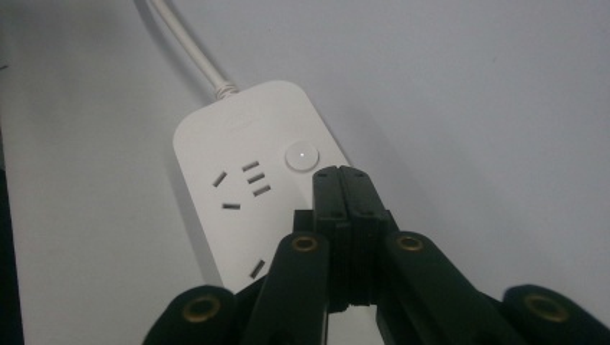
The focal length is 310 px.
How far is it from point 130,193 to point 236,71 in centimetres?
9.6

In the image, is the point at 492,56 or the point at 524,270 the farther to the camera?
the point at 492,56

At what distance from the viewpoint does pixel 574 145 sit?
17.2cm

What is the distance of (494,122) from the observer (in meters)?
0.179

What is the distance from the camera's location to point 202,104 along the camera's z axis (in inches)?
7.47

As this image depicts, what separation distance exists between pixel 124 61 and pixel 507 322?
238mm

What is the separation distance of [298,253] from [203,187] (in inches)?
3.21

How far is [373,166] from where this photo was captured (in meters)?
0.171

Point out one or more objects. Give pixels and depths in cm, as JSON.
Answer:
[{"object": "lit button", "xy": [301, 155], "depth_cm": 13.7}, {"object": "power strip", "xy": [245, 187], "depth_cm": 13.4}]

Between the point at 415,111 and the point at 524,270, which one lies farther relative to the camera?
the point at 415,111

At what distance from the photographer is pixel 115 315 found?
0.473 feet

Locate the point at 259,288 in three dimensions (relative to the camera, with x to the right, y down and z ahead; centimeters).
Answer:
(-0.9, 2.4, 6.4)

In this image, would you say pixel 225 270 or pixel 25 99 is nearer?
pixel 225 270

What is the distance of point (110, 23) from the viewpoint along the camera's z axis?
218mm

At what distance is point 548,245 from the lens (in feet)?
0.498

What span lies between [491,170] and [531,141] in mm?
32

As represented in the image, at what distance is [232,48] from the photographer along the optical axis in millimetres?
207

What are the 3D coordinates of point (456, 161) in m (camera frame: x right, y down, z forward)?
(0.083, -0.006, 0.170)
